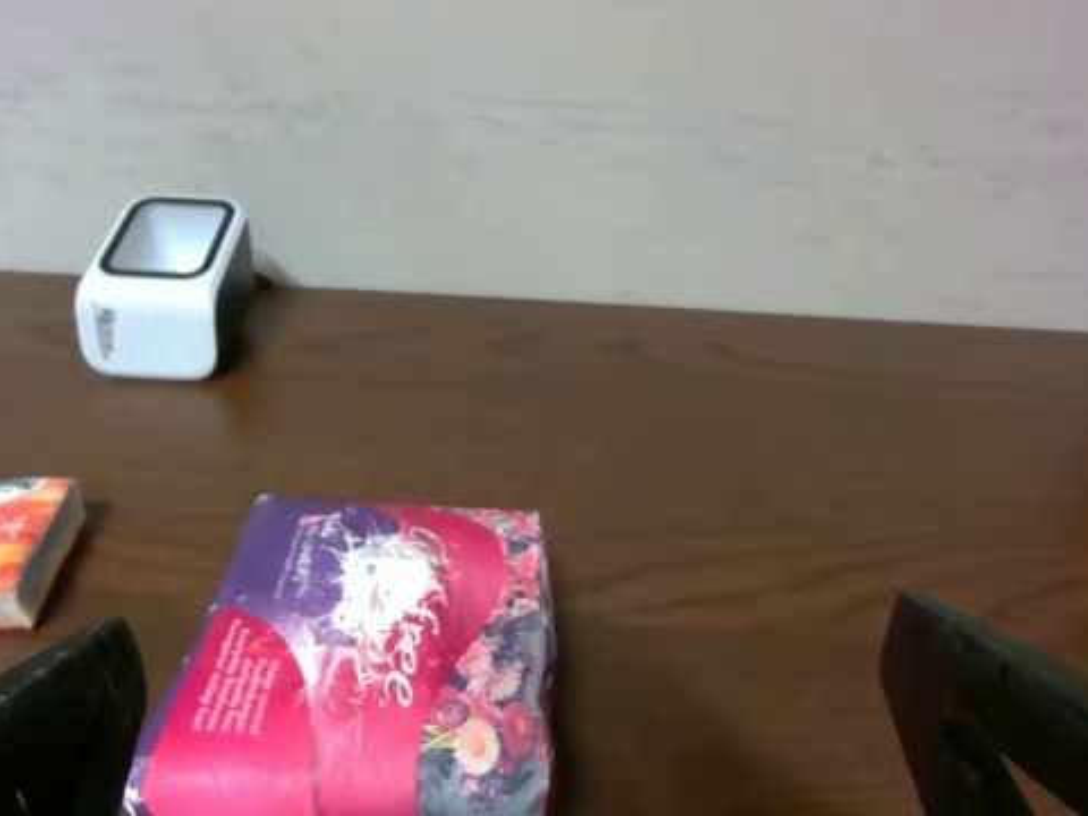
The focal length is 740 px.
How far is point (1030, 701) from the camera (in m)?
0.069
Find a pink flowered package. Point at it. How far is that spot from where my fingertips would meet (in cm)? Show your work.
Where the fingertips would meet: pixel (495, 675), depth ~ 9.5 cm
Pink flowered package: pixel (366, 658), depth ~ 22.4 cm
Ahead = object depth - fingertip depth = 22.4 - 9.5 = 12.9 cm
Right of the fingertips ~ -4.0 cm
Down from the fingertips ~ 4.3 cm
Total distance = sqrt(ahead**2 + right**2 + down**2) = sqrt(12.9**2 + (-4.0)**2 + 4.3**2) = 14.2 cm
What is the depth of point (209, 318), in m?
0.442
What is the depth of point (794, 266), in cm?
57.9
